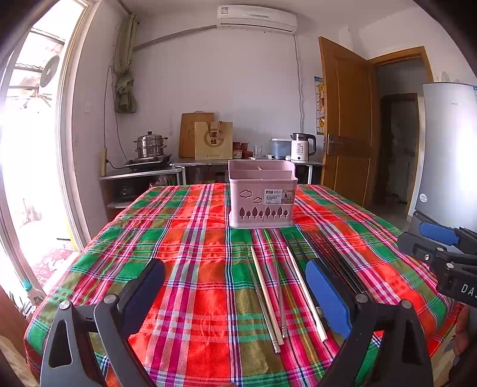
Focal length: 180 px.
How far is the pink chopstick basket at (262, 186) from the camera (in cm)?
38.5
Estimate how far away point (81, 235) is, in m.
1.035
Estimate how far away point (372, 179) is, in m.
1.598
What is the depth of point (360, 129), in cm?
134.6
